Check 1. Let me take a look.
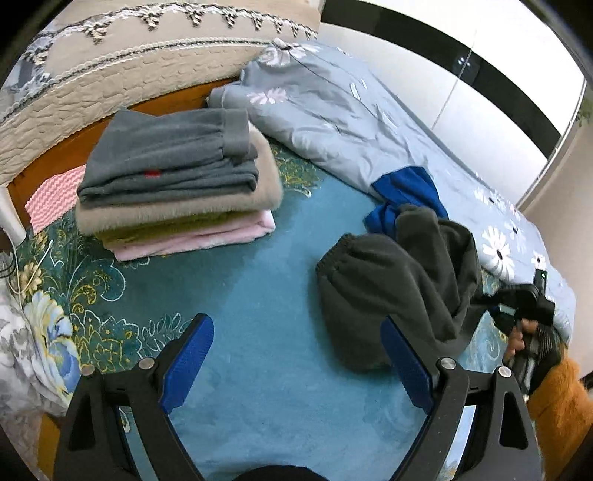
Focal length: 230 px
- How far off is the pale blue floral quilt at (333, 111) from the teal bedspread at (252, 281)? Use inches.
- 25.2 inches
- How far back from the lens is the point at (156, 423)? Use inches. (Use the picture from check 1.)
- 1.7 inches
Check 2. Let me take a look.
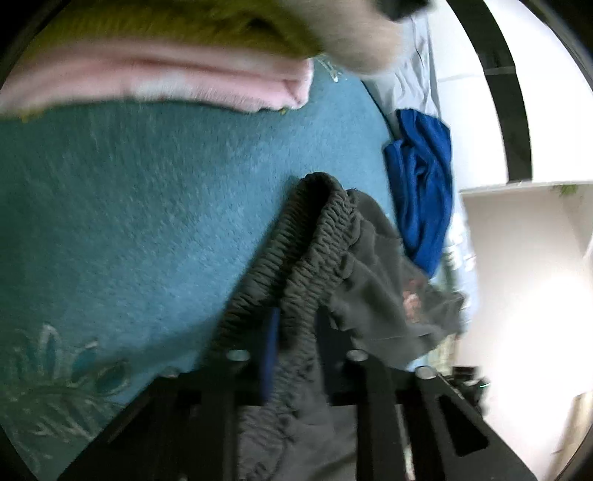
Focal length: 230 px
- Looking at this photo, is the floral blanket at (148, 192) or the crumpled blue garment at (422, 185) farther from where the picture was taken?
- the crumpled blue garment
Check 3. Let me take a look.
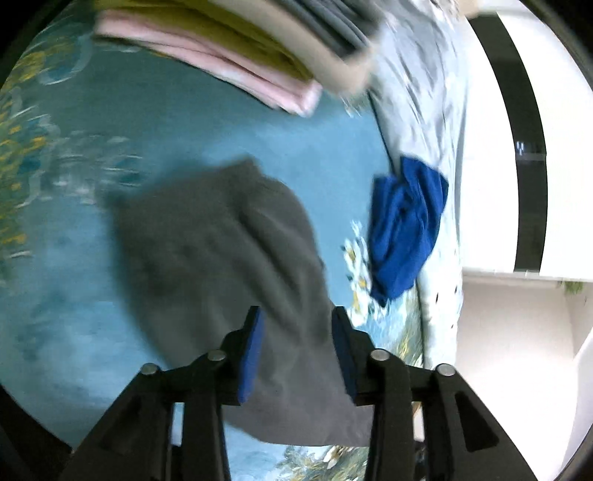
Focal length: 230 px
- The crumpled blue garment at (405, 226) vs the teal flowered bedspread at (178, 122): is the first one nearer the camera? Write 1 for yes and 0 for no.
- 0
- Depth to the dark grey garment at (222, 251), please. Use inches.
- 7.8 inches
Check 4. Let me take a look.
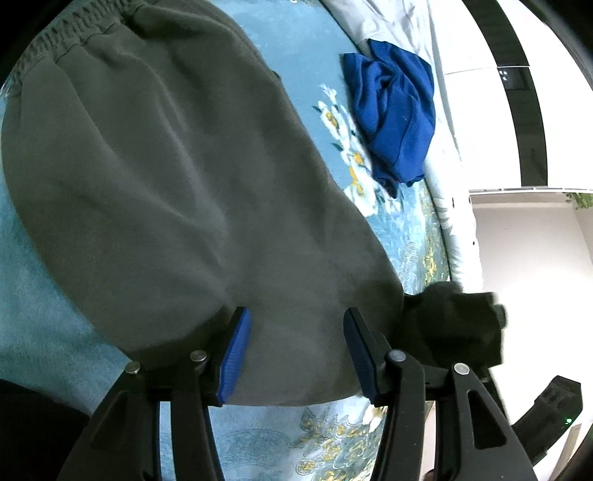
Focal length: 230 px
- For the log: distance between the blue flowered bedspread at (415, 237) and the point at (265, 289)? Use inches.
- 15.2 inches
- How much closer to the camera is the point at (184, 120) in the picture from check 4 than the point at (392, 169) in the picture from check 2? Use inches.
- 8.6 inches
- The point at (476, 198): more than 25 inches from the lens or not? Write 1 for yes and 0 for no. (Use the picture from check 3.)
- 1
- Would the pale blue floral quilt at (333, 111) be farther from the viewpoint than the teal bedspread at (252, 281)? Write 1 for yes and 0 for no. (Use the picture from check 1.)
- 1
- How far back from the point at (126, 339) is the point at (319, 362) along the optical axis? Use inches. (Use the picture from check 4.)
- 3.5 inches
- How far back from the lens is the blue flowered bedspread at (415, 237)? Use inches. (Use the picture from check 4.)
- 16.8 inches
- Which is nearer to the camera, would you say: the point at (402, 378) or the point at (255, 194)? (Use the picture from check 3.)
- the point at (402, 378)
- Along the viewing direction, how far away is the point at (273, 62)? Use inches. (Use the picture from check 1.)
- 24.6 inches
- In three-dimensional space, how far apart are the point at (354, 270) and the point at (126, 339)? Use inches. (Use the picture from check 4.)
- 7.6 inches
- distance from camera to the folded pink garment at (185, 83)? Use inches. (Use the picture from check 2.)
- 3.8 inches
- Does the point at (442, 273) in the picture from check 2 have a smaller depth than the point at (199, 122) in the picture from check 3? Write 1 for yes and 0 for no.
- 0
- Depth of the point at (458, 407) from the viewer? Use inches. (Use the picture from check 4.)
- 1.8 inches
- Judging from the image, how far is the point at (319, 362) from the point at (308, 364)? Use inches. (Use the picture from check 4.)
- 0.5 inches
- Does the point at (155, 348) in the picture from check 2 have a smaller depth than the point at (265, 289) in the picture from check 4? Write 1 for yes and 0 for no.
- 1
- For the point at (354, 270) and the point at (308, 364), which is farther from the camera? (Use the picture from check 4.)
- the point at (354, 270)
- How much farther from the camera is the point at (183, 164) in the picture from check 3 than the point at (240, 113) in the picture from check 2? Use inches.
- 1.2 inches
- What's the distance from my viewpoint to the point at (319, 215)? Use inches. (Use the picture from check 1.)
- 19.5 inches
